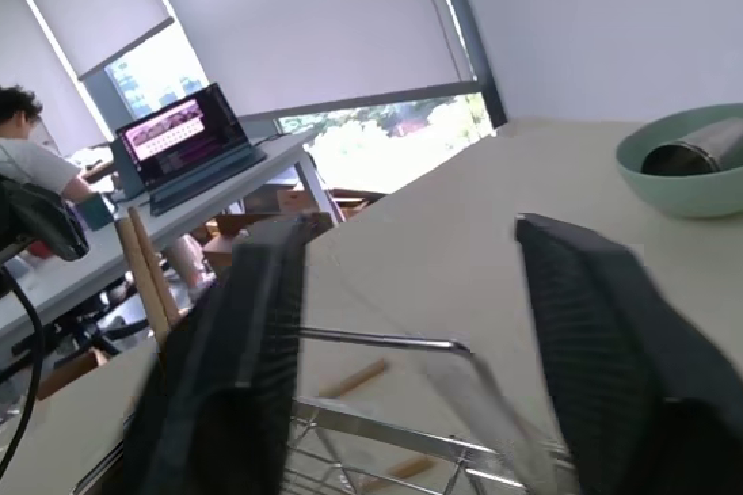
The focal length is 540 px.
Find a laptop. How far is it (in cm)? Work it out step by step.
Pixel: (191, 145)
Opposite edges: (137, 173), (238, 122)
Span in the image = √((238 - 137)² + (173 - 122)²) = 113 px
Actual span ≈ 29.0 cm
Distance from the camera = focal length · actual span / span in the image = 540 · 29.0 / 113 = 138.6 cm
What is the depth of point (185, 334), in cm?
7.4
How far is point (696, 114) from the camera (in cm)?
50.3
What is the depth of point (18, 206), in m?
0.242
